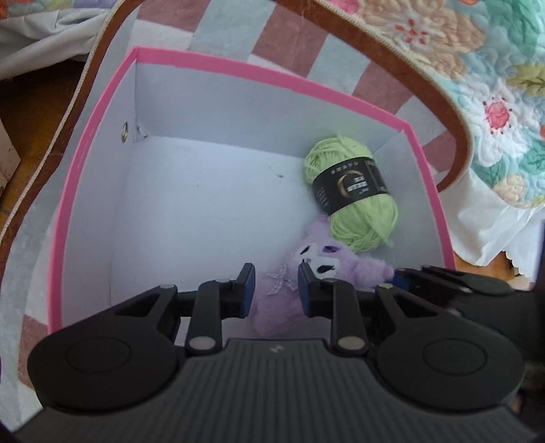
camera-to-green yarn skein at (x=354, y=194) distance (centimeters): 22.7
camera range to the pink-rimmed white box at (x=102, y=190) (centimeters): 14.7
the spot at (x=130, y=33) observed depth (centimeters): 17.8
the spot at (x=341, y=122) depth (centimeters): 24.2
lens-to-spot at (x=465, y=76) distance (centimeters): 21.3
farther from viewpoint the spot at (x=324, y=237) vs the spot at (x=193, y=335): spot at (x=324, y=237)
